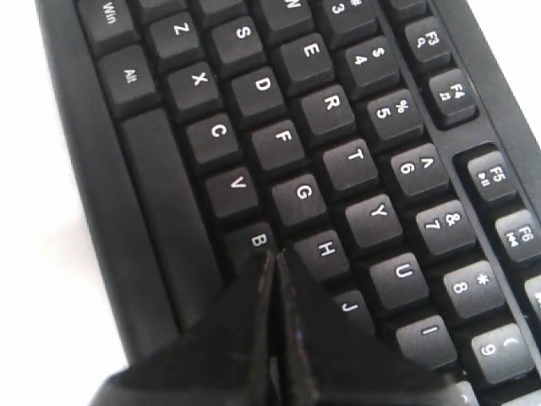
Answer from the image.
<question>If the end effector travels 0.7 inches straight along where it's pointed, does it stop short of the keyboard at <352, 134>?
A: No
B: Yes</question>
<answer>B</answer>
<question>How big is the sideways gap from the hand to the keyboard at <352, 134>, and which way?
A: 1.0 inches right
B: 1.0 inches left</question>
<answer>A</answer>
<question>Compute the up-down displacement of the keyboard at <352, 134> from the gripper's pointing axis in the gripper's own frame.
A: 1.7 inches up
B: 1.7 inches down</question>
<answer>A</answer>
